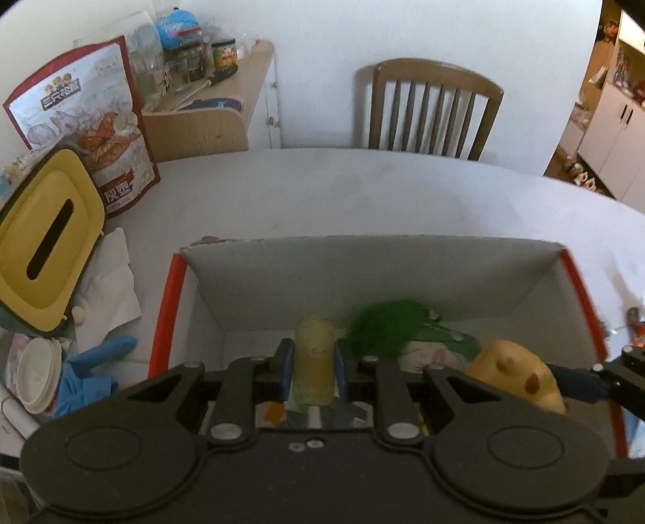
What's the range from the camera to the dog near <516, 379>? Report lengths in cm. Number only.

11.9

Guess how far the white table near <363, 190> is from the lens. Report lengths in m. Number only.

0.348

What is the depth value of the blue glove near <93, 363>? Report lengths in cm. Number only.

19.9

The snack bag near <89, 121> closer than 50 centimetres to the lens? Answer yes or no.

yes

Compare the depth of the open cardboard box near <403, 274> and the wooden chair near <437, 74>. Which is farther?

wooden chair

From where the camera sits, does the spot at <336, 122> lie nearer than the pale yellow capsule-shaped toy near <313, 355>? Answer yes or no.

no

